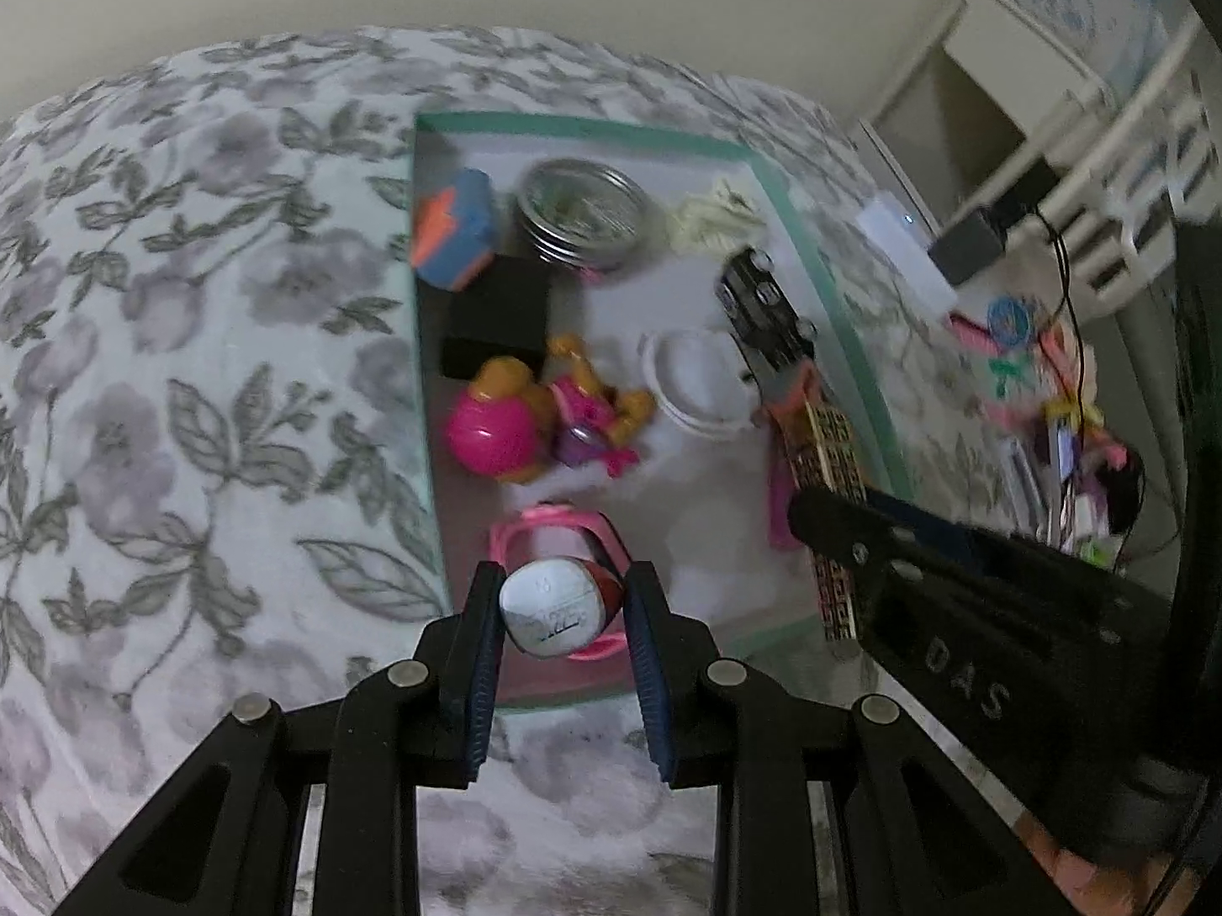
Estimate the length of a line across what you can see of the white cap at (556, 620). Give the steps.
Real size ≈ 2.2 cm
Opposite edges: (537, 560), (568, 654)
Apparent size = √((568 - 537)² + (654 - 560)²) = 99 px
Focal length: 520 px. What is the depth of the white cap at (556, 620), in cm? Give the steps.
Depth = focal length × real size / apparent size = 520 × 2.2 / 99 = 11.6 cm
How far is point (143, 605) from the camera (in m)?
0.15
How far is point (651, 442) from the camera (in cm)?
22.8
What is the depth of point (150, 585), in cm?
15.5
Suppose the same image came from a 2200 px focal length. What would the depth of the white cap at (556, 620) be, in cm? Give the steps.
Depth = focal length × real size / apparent size = 2200 × 2.2 / 99 = 48.9 cm
